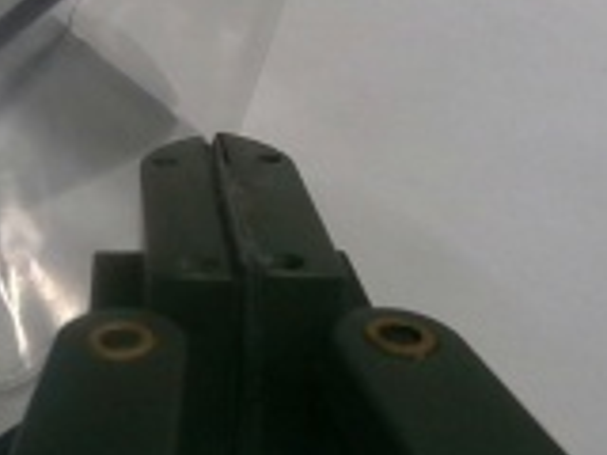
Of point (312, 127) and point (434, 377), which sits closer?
point (434, 377)

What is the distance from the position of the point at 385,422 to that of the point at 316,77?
0.344 feet

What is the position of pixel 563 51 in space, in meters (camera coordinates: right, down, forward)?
(0.051, -0.036, 0.176)

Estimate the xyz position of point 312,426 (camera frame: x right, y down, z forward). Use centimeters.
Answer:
(0.1, 1.8, 8.0)

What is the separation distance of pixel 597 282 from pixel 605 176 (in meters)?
0.022

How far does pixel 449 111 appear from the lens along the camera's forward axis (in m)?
0.164

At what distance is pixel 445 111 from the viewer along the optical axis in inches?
6.46

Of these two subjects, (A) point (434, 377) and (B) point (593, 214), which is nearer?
(A) point (434, 377)

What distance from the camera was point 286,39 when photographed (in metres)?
0.163

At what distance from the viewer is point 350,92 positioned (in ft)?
0.528

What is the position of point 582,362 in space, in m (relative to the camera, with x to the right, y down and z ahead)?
(0.045, 0.022, 0.149)

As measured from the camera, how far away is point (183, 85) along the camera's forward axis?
15.4cm

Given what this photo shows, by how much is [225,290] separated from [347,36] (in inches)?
3.93

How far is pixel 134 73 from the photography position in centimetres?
15.1

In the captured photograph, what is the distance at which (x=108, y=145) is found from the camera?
0.462 ft

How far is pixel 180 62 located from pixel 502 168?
6.3 cm

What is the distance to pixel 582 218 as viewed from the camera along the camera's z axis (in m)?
0.161

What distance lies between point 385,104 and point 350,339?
94 millimetres

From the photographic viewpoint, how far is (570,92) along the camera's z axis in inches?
6.78
